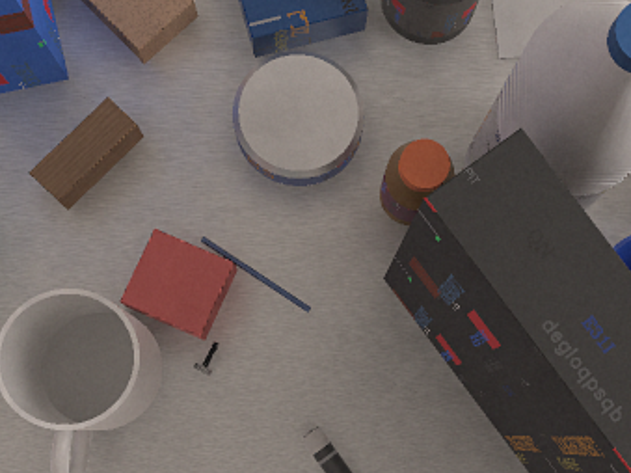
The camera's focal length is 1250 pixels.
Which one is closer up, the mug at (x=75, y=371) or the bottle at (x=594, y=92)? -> the bottle
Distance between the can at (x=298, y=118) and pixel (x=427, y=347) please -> roughly 17.3cm
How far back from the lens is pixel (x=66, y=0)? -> roughly 86.4cm
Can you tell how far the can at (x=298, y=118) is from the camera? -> roughly 81.7cm
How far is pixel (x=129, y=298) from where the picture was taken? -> roughly 79.5cm
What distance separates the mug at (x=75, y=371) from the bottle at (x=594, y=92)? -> roughly 40.4cm
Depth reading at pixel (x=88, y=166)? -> roughly 81.2cm
